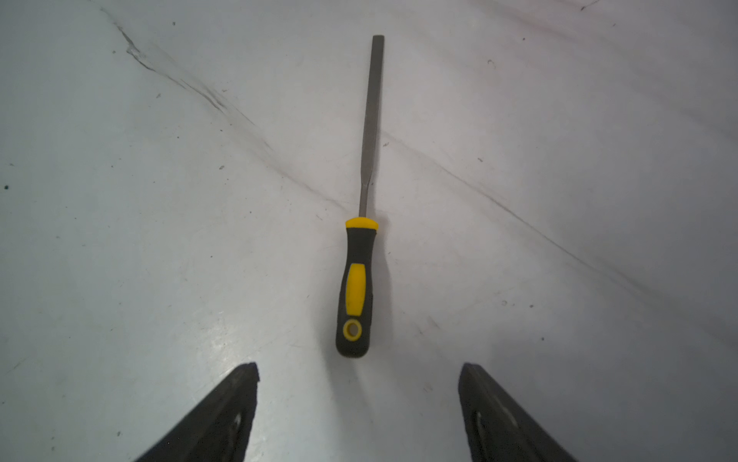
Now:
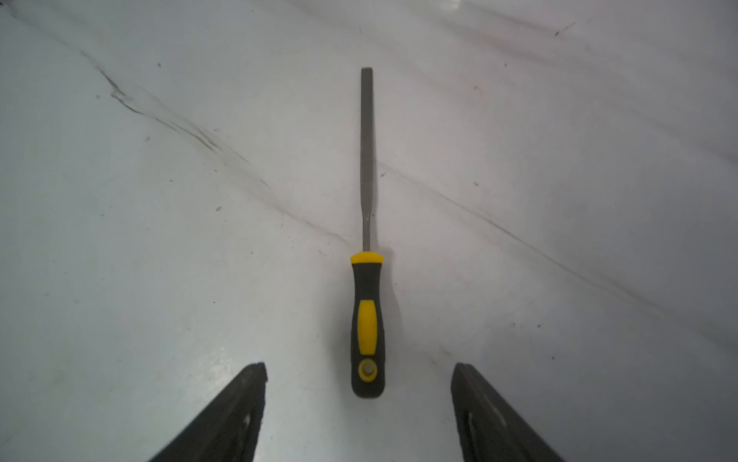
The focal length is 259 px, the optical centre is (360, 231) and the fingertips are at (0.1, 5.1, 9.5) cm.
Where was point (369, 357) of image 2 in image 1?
[355, 318]
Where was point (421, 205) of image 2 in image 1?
[421, 177]
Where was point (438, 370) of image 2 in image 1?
[424, 340]
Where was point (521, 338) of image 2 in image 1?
[511, 317]
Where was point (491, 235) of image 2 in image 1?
[490, 212]
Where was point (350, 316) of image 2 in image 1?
[340, 278]
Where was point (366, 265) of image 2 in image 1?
[360, 230]
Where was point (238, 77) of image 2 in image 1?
[250, 40]
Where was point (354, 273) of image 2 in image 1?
[348, 237]
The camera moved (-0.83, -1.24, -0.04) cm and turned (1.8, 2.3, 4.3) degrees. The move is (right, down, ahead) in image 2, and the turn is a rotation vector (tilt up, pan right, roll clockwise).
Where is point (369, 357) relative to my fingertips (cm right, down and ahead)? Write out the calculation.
Same point in image 1: (355, 318)
Lens distortion: small
With the camera's turn undone = (355, 318) rotated by (-1.8, -2.3, -4.3) degrees = (351, 328)
Disparity in y = 328 − 357 = -29 px
Pixels from centre = 328 − 231 = 97 px
Depth = (focal length × move down − pixels from centre × move ahead) ÷ disparity = (259 × (-1.24) − 97 × (-0.04)) ÷ (-29) = (-321.16 − (-3.88)) ÷ (-29) = -317.28 ÷ (-29) = 10.9 cm
Right of the camera ≈ 0.4 cm
Down from the camera ≈ 5.0 cm
From the fingertips = (right, down, depth) − fingertips = (0.4, 5.0, 10.9) − (0.1, 5.1, 9.5) = (0.3, -0.1, 1.4) cm
Between the fingers? maybe
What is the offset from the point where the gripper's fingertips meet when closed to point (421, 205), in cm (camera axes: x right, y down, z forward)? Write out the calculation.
Same point in image 1: (421, 177)
Lens distortion: small
With the camera's turn undone = (421, 177) rotated by (-1.8, -2.3, -4.3) degrees = (406, 182)
Disparity in y = 182 − 205 = -23 px
Pixels from centre = 182 − 231 = -49 px
Depth = (focal length × move down − pixels from centre × move ahead) ÷ disparity = (259 × (-1.24) − (-49) × (-0.04)) ÷ (-23) = (-321.16 − 1.96) ÷ (-23) = -323.12 ÷ (-23) = 14.0 cm
Right of the camera = (x − centre x) × depth ÷ focal length = (421 − 360) × 14.0 ÷ 259 = 3.3 cm
Down from the camera = (y − centre y) × depth ÷ focal length = (205 − 231) × 14.0 ÷ 259 = -1.4 cm
From the fingertips = (right, down, depth) − fingertips = (3.3, -1.4, 14.0) − (0.1, 5.1, 9.5) = (3.2, -6.5, 4.5) cm
Between the fingers? no
